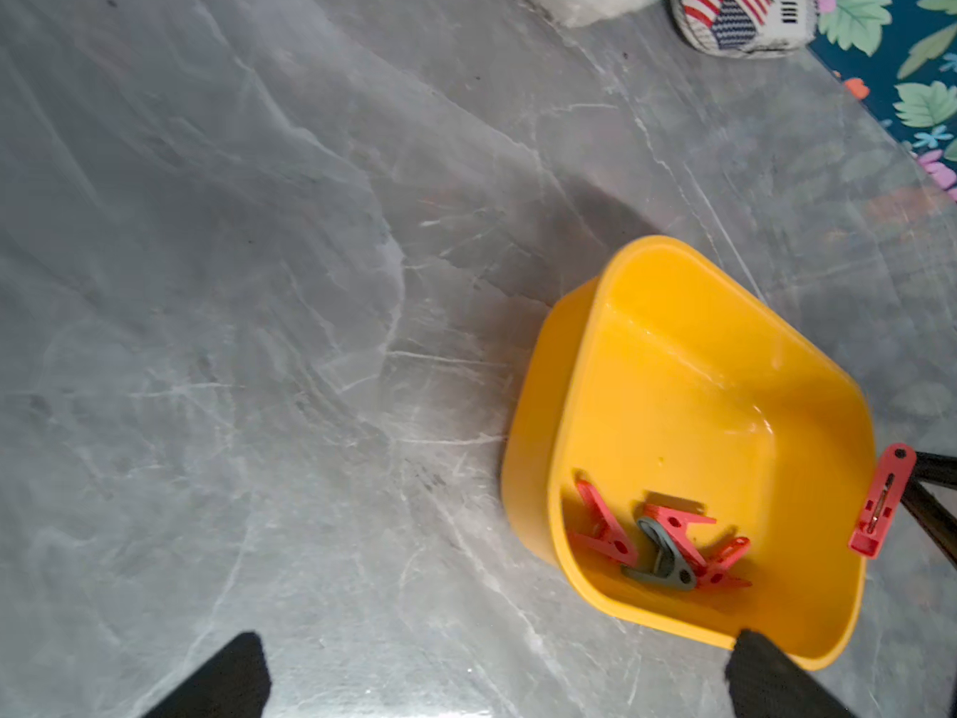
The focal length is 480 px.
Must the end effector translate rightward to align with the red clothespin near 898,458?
yes
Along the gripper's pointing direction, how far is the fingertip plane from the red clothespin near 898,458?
4.8 in
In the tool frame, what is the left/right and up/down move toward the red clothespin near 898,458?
right 7.2 in; down 1.6 in
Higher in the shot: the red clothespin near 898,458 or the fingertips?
the red clothespin near 898,458
